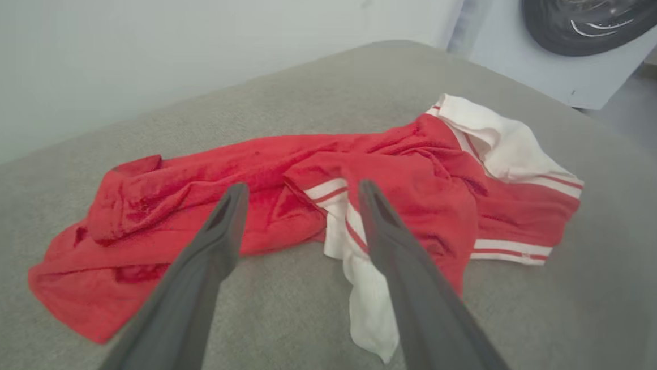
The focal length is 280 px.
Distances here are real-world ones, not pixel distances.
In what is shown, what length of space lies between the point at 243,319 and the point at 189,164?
118 mm

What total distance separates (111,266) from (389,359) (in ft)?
0.589

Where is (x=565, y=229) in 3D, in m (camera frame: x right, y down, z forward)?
(0.225, 0.043, 0.266)

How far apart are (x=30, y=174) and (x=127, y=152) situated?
8.8 centimetres

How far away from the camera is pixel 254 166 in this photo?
21.6 cm

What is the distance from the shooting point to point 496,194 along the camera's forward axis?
0.241 m

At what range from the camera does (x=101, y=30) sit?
349 millimetres

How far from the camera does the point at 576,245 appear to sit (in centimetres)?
25.7

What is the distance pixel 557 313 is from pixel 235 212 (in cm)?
25.5

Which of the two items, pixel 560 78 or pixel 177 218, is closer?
pixel 177 218

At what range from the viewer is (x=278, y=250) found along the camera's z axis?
205 millimetres

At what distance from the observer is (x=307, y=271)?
7.79 inches

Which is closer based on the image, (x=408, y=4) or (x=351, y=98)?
(x=351, y=98)

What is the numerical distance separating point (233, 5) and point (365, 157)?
41.9cm

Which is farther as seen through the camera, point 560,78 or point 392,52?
point 560,78

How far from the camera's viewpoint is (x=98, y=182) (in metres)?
0.232

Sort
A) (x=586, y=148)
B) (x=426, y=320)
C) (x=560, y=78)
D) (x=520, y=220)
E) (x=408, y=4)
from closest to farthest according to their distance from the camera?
(x=426, y=320) < (x=520, y=220) < (x=586, y=148) < (x=408, y=4) < (x=560, y=78)

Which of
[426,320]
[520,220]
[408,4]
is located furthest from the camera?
[408,4]

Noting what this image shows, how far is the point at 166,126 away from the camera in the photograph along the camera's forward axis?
0.983 feet

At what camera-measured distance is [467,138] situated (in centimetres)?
26.3

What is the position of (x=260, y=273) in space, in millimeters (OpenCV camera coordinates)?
(-48, 61, 193)

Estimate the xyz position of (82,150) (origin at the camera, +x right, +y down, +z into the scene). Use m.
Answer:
(-0.252, -0.035, 0.262)

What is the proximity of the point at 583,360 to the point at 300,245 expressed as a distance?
0.705 feet
